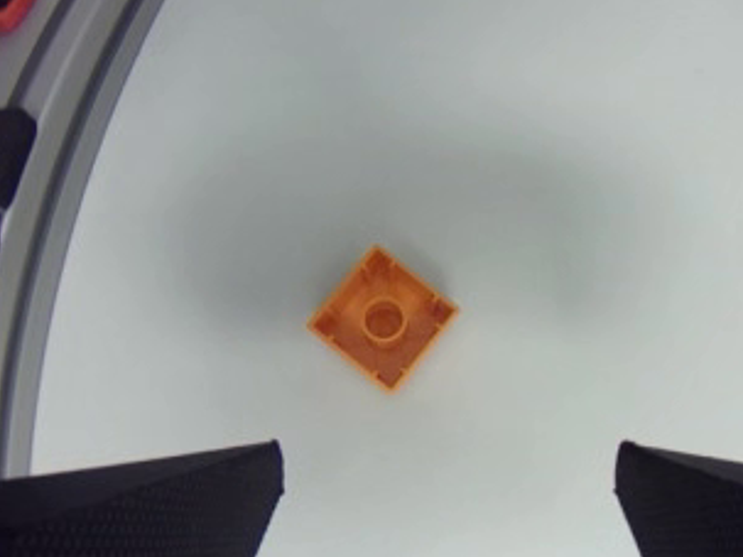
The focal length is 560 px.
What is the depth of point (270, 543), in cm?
16.2
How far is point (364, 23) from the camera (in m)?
0.203
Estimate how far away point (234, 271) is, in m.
0.179
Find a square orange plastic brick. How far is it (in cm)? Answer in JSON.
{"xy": [383, 317], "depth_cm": 16.4}
